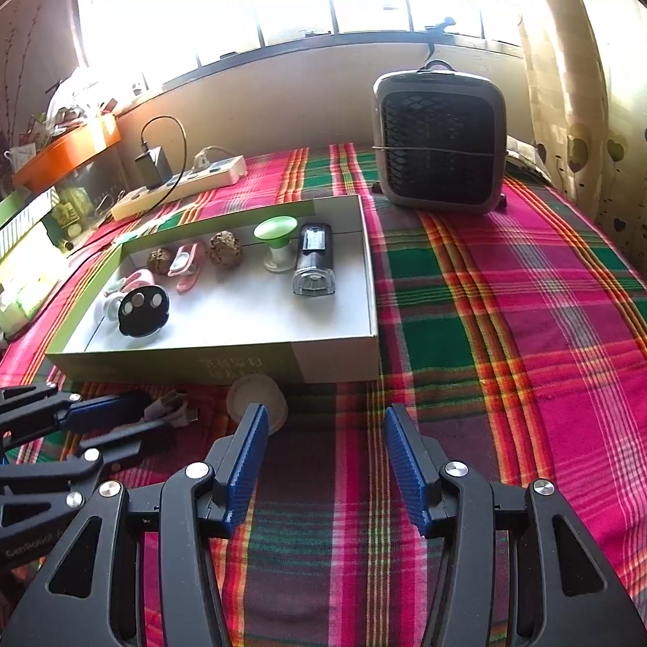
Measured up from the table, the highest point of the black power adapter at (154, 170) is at 88 mm.
